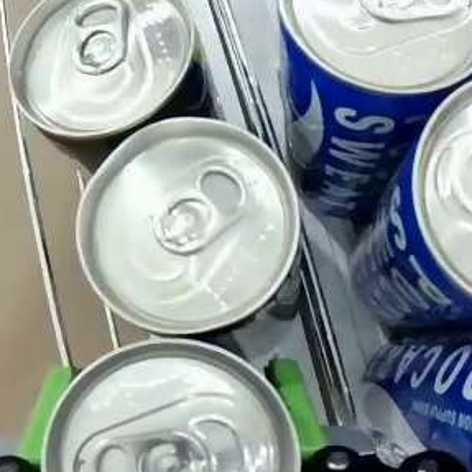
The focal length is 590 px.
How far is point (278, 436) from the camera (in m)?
0.105
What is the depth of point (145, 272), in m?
0.133
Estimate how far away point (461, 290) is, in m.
0.107
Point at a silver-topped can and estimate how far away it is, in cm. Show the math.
Position in the image: (106, 53)
Edge pixels: (17, 101), (193, 26)
Size in the image = sqrt((193 - 17)^2 + (101 - 26)^2) = 191 px
True size: about 5.0 cm
Distance = focal length * true size / size in the image = 590 * 5.0 / 191 = 15.4 cm
